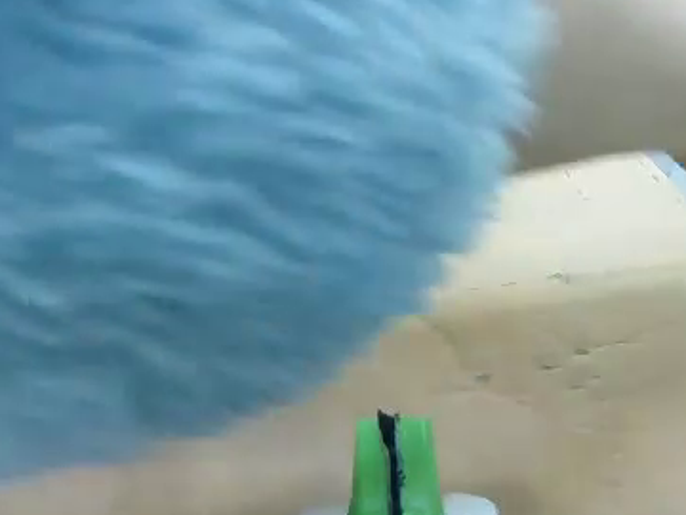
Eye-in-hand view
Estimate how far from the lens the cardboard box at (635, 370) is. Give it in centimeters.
19.0 cm, roughly.
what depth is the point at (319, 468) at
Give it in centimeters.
Roughly 15.9 cm.
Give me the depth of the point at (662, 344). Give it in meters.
It's 0.199 m away.
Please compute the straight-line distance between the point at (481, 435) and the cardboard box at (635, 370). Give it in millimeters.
I get 55 mm.
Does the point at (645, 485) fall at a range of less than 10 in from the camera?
yes
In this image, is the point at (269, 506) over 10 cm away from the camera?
yes
